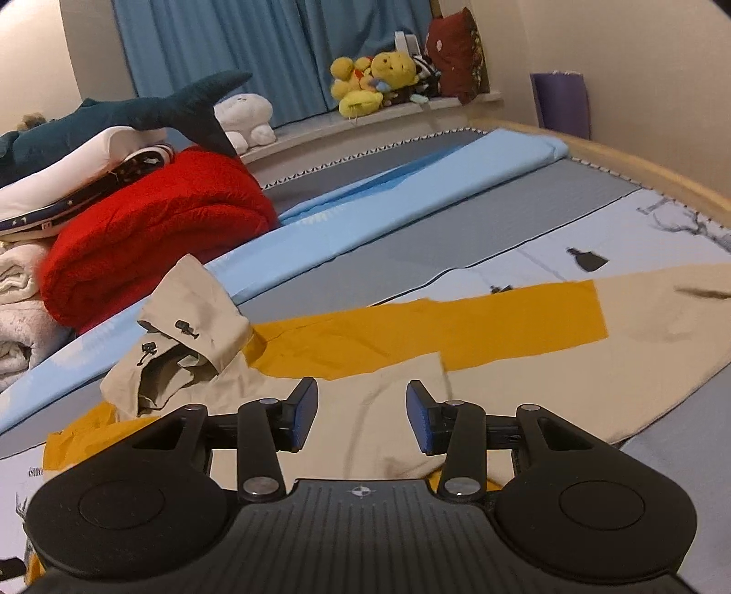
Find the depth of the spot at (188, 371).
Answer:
43.6 centimetres.
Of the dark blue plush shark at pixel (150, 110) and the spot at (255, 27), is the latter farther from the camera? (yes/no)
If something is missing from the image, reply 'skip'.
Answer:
Yes.
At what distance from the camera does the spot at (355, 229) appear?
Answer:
65.5 centimetres.
